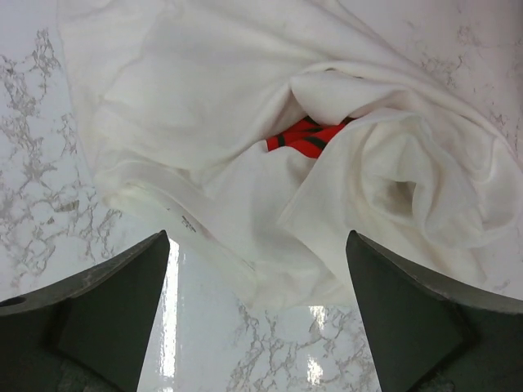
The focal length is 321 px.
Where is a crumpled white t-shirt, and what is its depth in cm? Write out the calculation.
Pixel: (204, 106)
Edge pixels: (86, 154), (512, 154)
Apparent size = 512 − 86 = 426 px
Physical size ≈ 40.0 cm
Distance = focal length × physical size / apparent size = 321 × 40.0 / 426 = 30.1 cm
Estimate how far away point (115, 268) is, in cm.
10.1
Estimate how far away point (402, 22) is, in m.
0.31
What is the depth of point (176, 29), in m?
0.32
